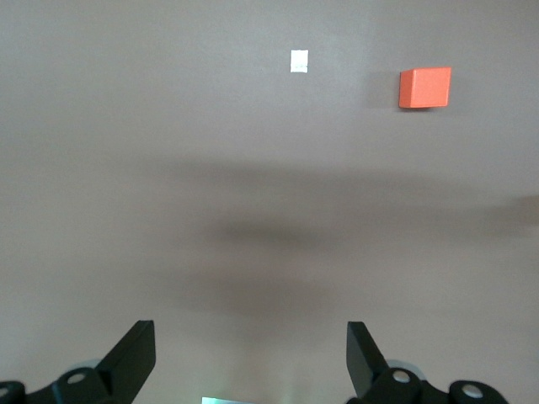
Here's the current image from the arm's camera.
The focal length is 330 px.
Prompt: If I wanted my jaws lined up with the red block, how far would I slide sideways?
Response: Right by 21.1 centimetres

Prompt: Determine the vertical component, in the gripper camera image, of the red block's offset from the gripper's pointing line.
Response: Up by 19.9 centimetres

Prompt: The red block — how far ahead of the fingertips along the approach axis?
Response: 28.4 centimetres

